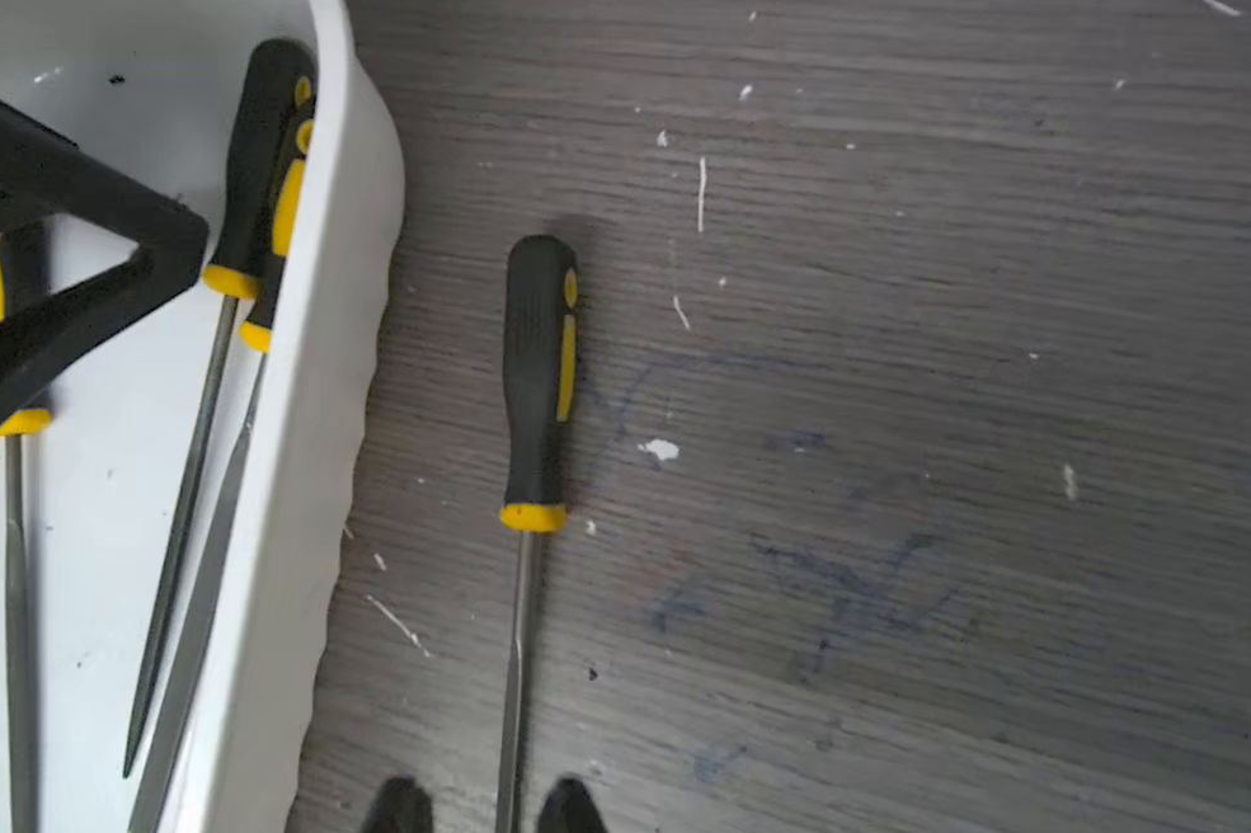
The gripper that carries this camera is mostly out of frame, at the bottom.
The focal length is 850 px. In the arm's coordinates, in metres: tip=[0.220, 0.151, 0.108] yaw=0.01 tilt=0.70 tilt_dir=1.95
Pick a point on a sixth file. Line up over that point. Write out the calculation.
Sixth file: at (536, 382)
Spot straight below the gripper: (631, 667)
Error right in the image ≈ -0.016 m
Error up in the image ≈ 0.056 m
Image right, in the arm's axes = (cos(yaw), sin(yaw)) = (cos(0.01), sin(0.01)) = (1.000, 0.010)
Image up, in the arm's axes = (-sin(yaw), cos(yaw)) = (-0.010, 1.000)
Move = error right × image right + error up × image up = -0.016 × (1.000, 0.010) + 0.056 × (-0.010, 1.000) = (-0.017, 0.056) m
New position = tip + move = (0.220, 0.151) + (-0.017, 0.056) = (0.203, 0.207) m
Length of the move = √((-0.017)² + 0.056²) = 0.059 m
Lined up before moving (within 0.02 m)? 0.059 ≥ 0.02, so no
